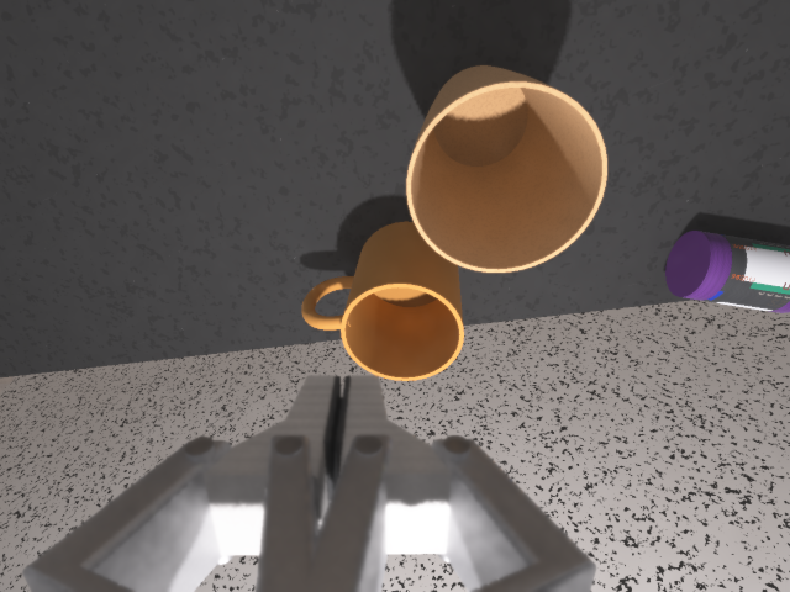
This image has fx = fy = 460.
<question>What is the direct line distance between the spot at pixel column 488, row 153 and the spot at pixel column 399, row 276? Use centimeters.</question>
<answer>11 cm</answer>
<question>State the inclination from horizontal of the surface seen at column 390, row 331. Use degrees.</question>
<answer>90 degrees</answer>
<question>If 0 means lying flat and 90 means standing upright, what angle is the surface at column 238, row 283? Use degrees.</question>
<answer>0 degrees</answer>
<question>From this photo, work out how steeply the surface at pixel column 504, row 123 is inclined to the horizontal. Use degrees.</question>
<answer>0 degrees</answer>
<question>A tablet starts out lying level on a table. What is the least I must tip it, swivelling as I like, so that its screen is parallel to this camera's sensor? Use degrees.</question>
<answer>34 degrees</answer>
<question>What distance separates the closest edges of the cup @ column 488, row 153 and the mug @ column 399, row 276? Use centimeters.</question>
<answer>5 cm</answer>
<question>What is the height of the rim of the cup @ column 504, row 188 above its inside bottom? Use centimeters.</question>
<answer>13 cm</answer>
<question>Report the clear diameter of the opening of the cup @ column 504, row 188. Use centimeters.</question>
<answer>8 cm</answer>
